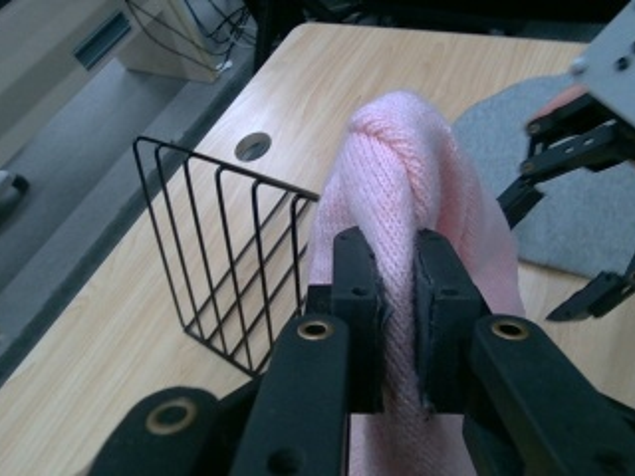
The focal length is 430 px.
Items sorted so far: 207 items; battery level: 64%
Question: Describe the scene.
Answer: A dark gripper holds a pink knitted item above a light wood table. A black wire rack stands on the table to the left, and a grey mat and part of another robot gripper are on the right. Some cables can be seen in the background.

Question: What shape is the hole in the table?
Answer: Round

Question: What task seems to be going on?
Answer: A robot seems to be picking up and moving a soft knitted item over a table.

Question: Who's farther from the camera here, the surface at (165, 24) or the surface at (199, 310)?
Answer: the surface at (165, 24)

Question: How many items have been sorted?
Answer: 207 items have been sorted so far.

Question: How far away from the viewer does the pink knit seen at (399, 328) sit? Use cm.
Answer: 8.6 cm

